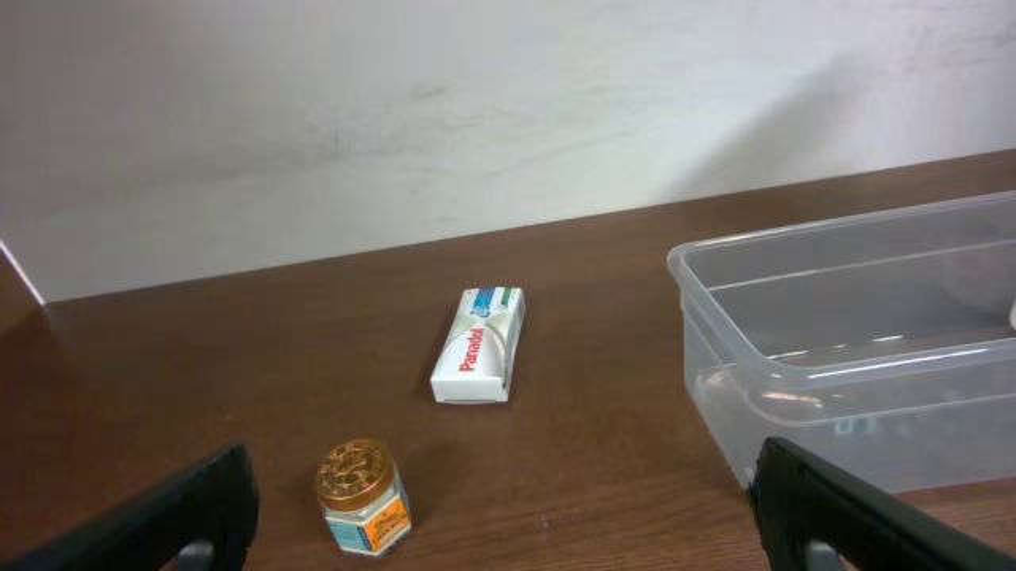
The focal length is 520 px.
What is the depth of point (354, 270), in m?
0.58
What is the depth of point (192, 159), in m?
0.56
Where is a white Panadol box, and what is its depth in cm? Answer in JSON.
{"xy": [470, 379], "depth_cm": 35.0}
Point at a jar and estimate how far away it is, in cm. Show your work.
Position in the image: (361, 492)
Edges: (325, 513), (401, 485)
Span in pixels = sqrt((401 - 325)^2 + (513 - 485)^2) = 81 px
Actual span ≈ 3.8 cm
Depth = focal length * actual span / span in pixels = 520 * 3.8 / 81 = 24.4 cm
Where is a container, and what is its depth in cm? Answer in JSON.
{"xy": [851, 341], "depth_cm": 35.1}
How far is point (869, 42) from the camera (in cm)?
55.4
